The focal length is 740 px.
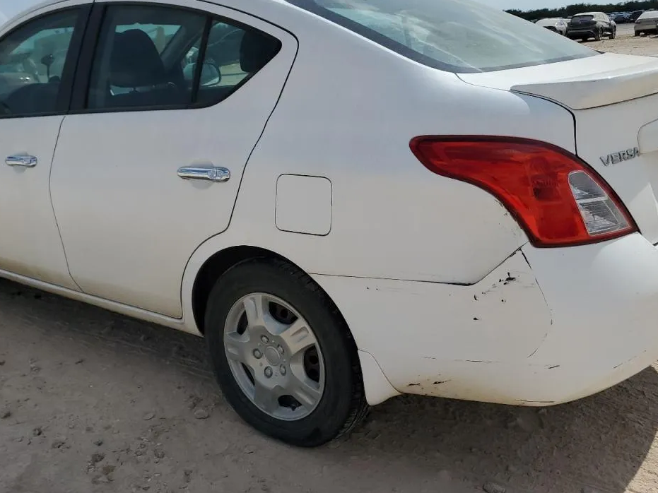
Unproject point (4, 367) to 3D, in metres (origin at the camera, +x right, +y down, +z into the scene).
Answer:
(-1.65, 0.62, 3.68)

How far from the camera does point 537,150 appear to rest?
2167 mm

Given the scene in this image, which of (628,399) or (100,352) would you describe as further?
(100,352)

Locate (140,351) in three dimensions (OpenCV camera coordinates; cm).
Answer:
(-98, 55, 381)

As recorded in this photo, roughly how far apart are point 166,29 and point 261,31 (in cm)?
57

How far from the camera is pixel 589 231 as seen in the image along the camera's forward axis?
2.19 metres

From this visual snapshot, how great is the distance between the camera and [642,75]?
2.32 m

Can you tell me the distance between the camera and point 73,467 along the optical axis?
2.84 m

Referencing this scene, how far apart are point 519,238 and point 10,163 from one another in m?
2.62

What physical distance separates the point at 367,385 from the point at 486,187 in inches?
32.2

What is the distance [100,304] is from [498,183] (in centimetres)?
214

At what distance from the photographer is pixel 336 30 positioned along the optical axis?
2.60 metres

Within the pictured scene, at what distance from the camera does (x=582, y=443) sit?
2869 mm

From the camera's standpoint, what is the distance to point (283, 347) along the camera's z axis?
281cm

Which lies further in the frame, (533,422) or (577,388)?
(533,422)

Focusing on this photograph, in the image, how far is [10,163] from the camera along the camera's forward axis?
3.62 meters

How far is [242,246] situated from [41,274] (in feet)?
4.96

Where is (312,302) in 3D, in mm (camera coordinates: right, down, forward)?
(-58, 197, 2601)

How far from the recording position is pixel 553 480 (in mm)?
2680

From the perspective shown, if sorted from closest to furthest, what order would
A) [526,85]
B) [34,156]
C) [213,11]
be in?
[526,85]
[213,11]
[34,156]

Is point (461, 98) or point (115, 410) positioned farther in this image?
point (115, 410)

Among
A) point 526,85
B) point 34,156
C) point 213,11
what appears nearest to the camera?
point 526,85

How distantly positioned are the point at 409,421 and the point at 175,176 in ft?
4.55
